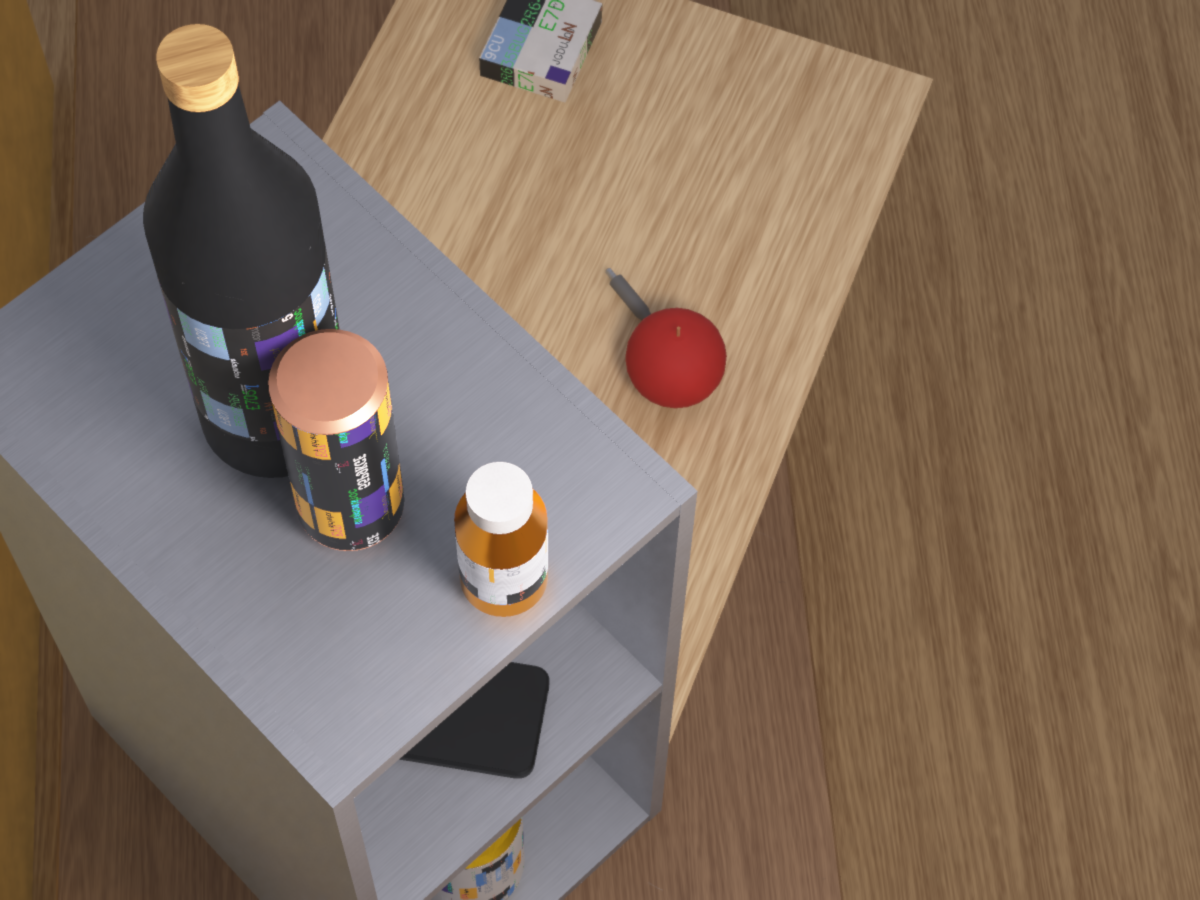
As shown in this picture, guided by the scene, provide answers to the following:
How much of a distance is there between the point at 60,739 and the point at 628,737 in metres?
0.408

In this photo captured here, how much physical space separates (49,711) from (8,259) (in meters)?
0.438

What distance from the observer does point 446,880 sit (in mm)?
1371

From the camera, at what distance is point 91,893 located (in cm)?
162.5

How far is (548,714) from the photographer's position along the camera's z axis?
141.3 cm

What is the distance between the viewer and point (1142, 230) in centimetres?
260.8

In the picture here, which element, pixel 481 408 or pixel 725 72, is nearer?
pixel 481 408

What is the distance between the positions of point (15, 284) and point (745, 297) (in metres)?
0.870

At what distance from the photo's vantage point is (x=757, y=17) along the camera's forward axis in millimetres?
2727

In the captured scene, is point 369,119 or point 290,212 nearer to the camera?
point 290,212

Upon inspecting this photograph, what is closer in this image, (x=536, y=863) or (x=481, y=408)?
(x=481, y=408)

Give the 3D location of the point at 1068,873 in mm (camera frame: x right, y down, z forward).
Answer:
(441, 398, 2289)

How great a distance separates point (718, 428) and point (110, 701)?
1.637 feet

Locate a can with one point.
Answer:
(338,438)

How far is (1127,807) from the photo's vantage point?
231.9 cm

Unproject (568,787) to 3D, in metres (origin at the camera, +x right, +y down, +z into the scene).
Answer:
(-0.021, 0.229, 1.650)

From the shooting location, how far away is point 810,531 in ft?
8.018

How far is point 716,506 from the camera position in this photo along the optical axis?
5.768 ft
